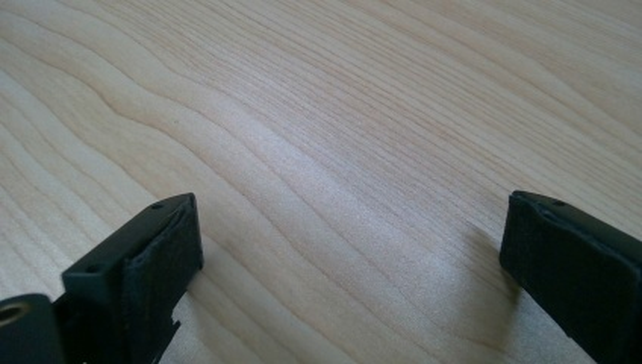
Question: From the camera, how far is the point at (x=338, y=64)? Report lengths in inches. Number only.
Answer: 5.3

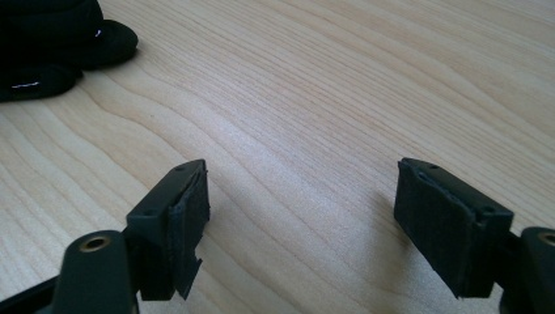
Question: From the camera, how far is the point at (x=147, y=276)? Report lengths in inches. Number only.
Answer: 2.4

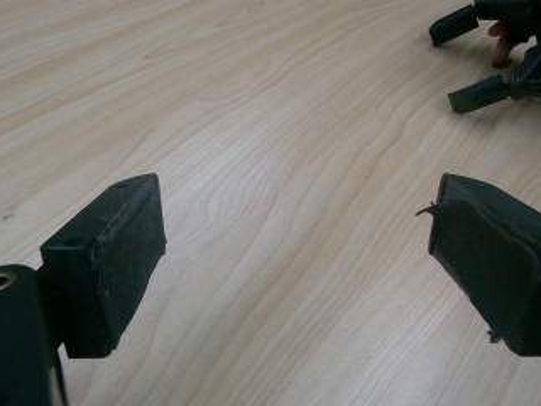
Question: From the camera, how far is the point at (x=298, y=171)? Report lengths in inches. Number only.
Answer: 10.2

